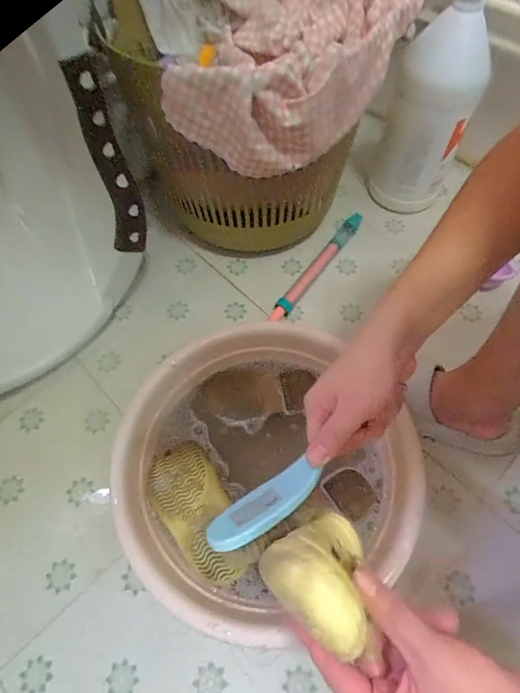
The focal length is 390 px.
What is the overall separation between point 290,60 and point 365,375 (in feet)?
1.180

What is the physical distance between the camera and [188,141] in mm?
514

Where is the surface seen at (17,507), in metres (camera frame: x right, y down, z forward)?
(-0.352, 0.233, 0.560)

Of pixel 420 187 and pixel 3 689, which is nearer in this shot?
pixel 3 689

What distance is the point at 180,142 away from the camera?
1.718ft

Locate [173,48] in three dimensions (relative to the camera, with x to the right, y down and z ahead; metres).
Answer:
(-0.151, -0.519, 0.671)

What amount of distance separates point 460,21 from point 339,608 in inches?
28.86

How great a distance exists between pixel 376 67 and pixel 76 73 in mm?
357

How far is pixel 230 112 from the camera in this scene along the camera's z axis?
461mm

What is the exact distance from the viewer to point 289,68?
1.401ft

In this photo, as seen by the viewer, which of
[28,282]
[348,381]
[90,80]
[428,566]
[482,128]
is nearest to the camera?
[348,381]

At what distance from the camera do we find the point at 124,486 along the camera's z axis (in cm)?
42.9

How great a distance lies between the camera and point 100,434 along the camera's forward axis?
0.613m

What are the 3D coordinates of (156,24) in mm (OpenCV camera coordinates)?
(-165, -512, 613)

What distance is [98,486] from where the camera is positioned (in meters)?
0.572

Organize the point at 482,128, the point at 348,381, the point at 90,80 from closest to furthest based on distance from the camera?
the point at 348,381
the point at 90,80
the point at 482,128

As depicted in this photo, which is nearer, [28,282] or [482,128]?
[28,282]

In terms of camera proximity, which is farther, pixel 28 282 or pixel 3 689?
pixel 28 282

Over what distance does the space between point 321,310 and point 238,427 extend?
28.9cm

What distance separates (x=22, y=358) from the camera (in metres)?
0.637

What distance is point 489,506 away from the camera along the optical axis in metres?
0.535

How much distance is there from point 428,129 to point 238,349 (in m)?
0.507

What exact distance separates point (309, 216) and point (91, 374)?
468mm
